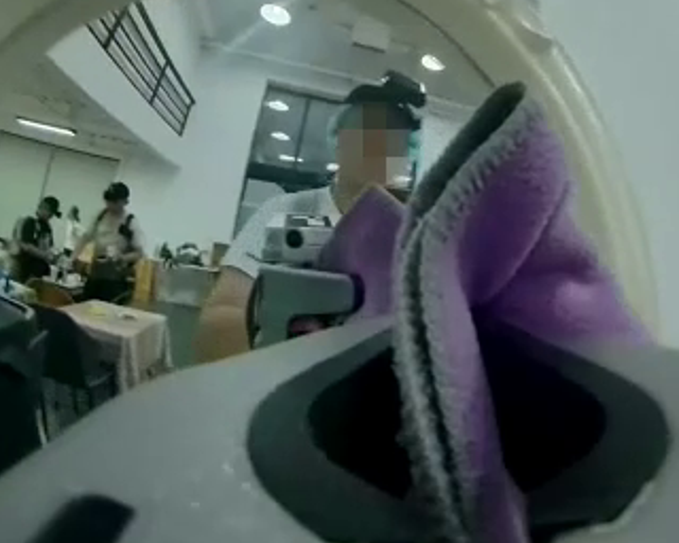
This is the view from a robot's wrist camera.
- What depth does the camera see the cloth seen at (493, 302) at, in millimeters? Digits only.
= 104
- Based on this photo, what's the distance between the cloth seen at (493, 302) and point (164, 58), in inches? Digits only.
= 214.3
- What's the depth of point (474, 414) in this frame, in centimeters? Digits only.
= 7.8
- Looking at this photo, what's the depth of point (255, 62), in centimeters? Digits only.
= 530.5
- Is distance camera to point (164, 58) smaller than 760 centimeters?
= Yes
